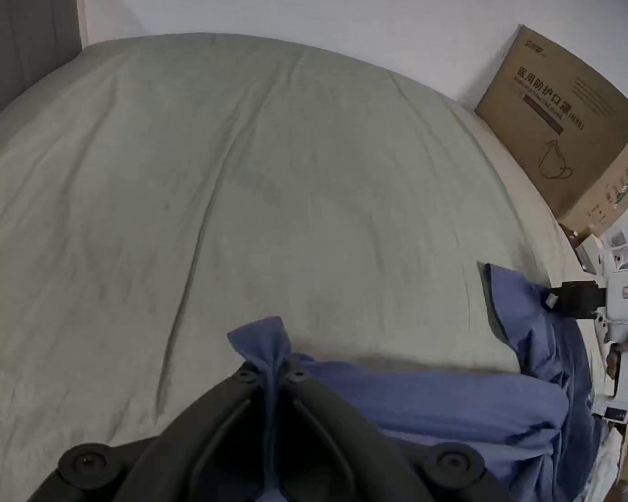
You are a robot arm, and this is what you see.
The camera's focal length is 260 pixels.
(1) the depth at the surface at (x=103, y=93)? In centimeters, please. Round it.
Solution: About 26 centimeters.
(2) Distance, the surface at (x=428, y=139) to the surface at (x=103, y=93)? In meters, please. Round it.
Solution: About 0.56 meters.
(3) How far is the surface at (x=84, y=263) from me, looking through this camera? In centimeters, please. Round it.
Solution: About 14 centimeters.
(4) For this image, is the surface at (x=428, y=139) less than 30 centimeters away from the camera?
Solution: No.
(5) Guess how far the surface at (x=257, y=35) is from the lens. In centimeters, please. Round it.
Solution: About 60 centimeters.
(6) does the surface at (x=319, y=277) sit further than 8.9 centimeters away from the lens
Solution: Yes.
